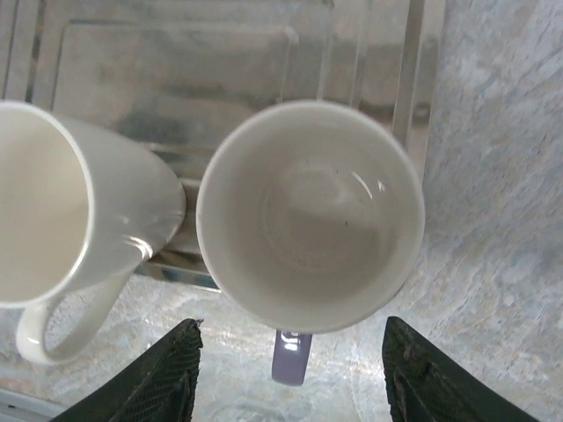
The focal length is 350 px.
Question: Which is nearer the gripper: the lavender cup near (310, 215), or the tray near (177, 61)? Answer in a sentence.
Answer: Measured against the lavender cup near (310, 215) and the tray, the gripper tips sit closer to the lavender cup.

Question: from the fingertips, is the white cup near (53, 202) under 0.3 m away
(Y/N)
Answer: Y

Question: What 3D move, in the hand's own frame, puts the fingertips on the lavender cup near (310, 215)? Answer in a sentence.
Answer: The TCP reaches the lavender cup near (310, 215) after a tool-frame translation of 0.012 m right, 0.023 m down and 0.122 m forward.

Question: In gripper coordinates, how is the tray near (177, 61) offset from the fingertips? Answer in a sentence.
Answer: In gripper coordinates, the offset from the fingertips to the tray near (177, 61) is 0.078 m left, 0.062 m up and 0.184 m forward.

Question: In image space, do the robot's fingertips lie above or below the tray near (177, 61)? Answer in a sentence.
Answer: The robot's fingertips appear below the tray near (177, 61) in the frame.

